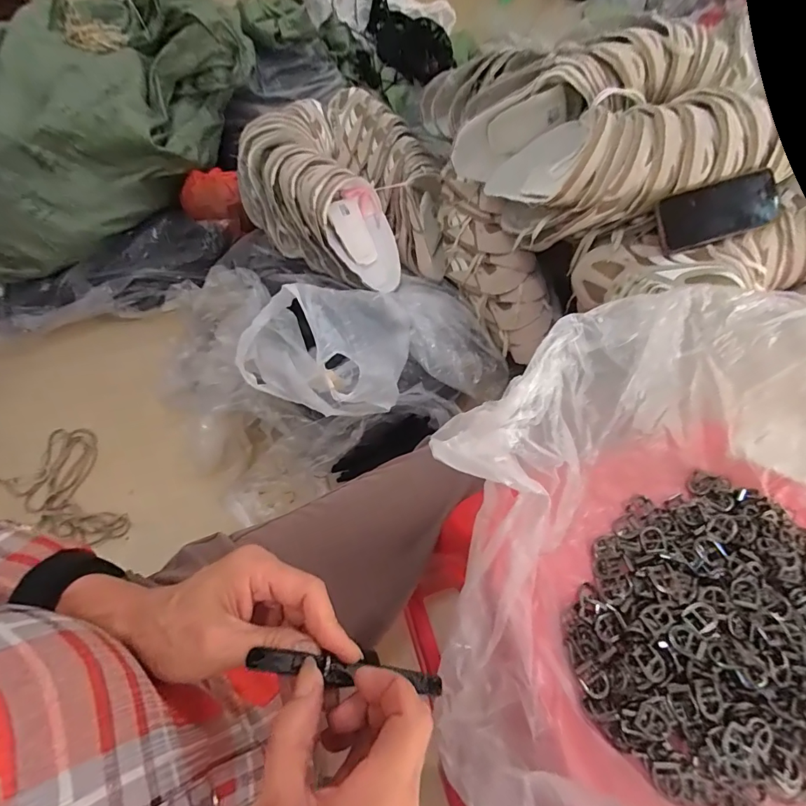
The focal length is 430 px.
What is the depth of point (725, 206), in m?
0.584
